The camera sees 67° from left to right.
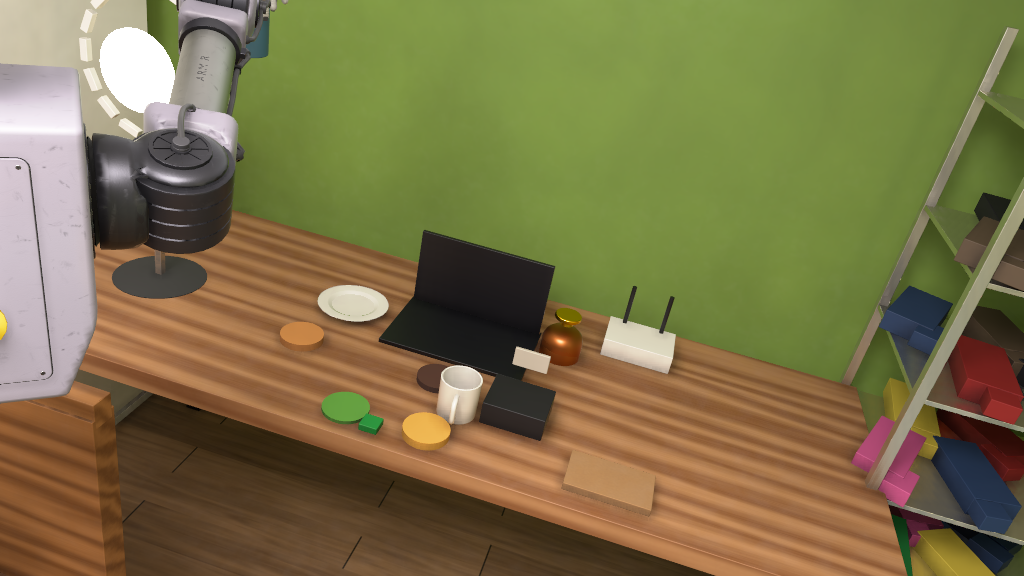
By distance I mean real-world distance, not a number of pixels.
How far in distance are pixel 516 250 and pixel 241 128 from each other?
3.038ft

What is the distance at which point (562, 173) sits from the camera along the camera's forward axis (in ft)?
7.219

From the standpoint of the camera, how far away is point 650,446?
5.653 ft

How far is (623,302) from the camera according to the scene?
2.325 metres

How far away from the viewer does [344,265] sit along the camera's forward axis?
218.9 centimetres

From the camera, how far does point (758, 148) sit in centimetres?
204.1

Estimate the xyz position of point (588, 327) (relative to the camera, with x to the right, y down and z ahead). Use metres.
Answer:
(0.210, 0.108, 2.135)

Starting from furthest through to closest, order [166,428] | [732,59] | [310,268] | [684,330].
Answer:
1. [166,428]
2. [684,330]
3. [310,268]
4. [732,59]

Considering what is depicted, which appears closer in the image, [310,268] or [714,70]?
[714,70]

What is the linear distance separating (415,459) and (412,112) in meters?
1.090

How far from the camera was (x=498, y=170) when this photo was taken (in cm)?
224.3

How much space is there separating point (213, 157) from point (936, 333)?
1659 mm

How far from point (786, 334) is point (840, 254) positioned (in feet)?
0.919

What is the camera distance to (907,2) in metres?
1.819

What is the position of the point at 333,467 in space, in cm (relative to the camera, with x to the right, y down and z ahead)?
(-58.4, 58.7, 254.6)

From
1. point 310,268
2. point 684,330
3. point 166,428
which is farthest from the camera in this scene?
point 166,428

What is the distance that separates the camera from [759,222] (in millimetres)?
2123

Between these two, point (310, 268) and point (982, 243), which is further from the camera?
point (310, 268)

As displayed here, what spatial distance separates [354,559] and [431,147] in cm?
121.0

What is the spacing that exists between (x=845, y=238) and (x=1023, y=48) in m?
0.585

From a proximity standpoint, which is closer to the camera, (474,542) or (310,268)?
(310,268)

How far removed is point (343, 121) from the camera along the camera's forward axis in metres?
2.297

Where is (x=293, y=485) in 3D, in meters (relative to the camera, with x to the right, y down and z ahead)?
(-0.686, 0.620, 2.445)
